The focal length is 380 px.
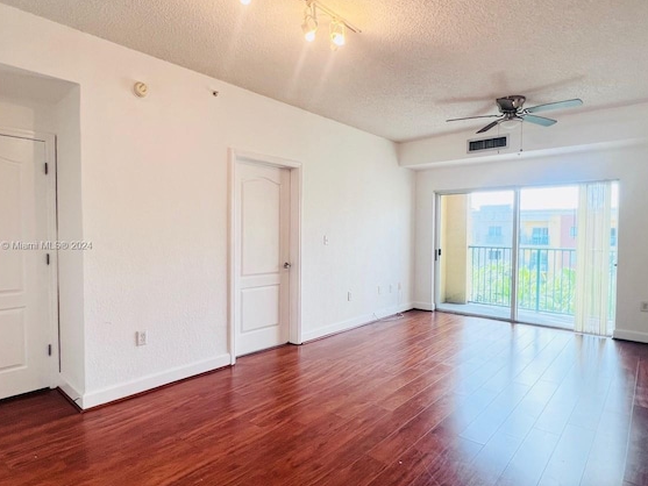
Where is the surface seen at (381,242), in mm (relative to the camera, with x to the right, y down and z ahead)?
(854, -5, 5745)

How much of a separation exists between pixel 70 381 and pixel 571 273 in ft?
19.9

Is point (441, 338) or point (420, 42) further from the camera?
point (441, 338)

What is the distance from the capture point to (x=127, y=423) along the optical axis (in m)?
2.57

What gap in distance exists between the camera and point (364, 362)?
3835 millimetres

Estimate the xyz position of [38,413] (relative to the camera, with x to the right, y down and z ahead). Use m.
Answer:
(-2.05, 1.23, 2.71)

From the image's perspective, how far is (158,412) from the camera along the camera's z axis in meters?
2.74

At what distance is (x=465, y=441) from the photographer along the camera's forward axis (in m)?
2.39

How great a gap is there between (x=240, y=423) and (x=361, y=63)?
293cm

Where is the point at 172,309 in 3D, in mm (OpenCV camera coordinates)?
(-1291, 572, 3234)

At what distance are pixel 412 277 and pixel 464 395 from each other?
11.6 feet

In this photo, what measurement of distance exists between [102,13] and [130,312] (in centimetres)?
209

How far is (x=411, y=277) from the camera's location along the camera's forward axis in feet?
21.3

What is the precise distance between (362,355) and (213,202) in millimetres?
2185

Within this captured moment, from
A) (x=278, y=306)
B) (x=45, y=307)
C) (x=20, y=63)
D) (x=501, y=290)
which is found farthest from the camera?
(x=501, y=290)

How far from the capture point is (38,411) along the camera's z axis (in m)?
2.75

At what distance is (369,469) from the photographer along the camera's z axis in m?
2.10

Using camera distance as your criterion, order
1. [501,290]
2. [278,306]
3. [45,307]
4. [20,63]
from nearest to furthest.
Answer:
[20,63]
[45,307]
[278,306]
[501,290]

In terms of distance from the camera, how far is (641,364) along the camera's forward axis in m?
3.82

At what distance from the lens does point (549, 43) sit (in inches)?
112

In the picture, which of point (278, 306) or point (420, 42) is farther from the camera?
point (278, 306)

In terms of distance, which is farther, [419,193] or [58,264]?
[419,193]

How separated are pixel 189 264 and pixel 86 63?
167 cm
